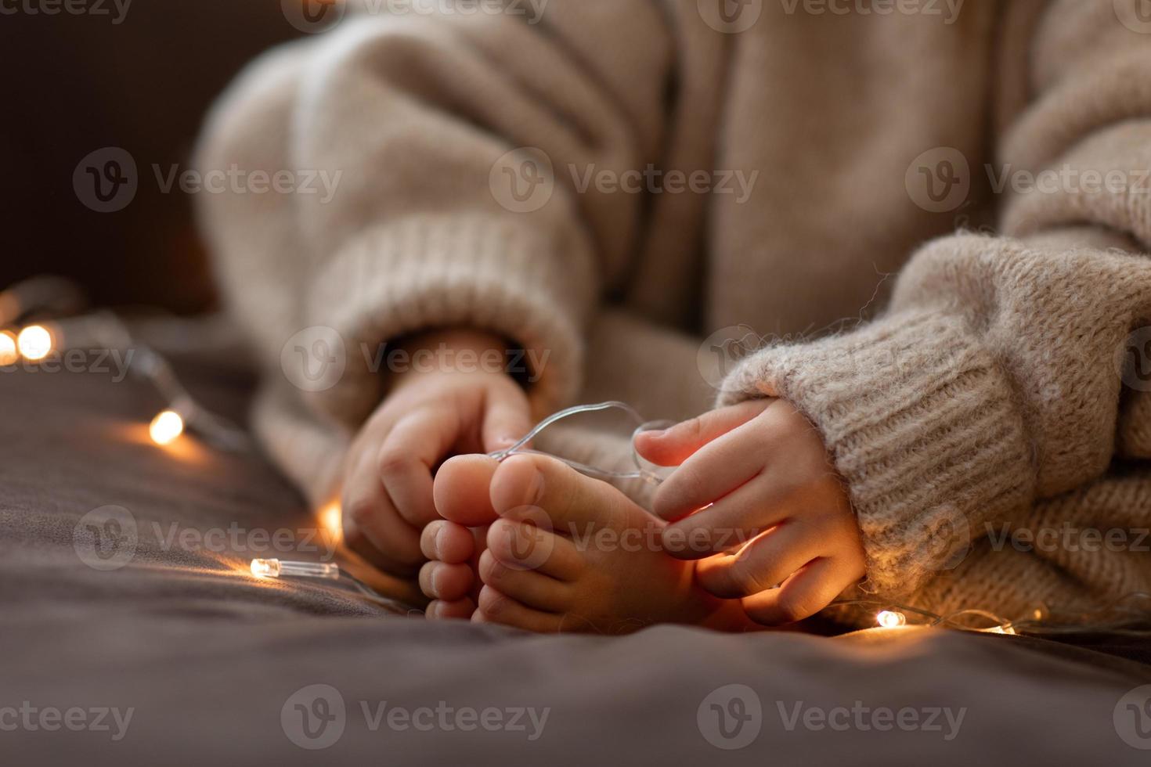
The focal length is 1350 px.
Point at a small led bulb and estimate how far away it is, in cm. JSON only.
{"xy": [294, 570], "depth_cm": 45.4}
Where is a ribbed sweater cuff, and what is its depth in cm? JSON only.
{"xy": [906, 436], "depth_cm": 42.2}
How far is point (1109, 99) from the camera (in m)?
0.53
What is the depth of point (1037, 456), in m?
0.44
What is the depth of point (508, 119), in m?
0.63
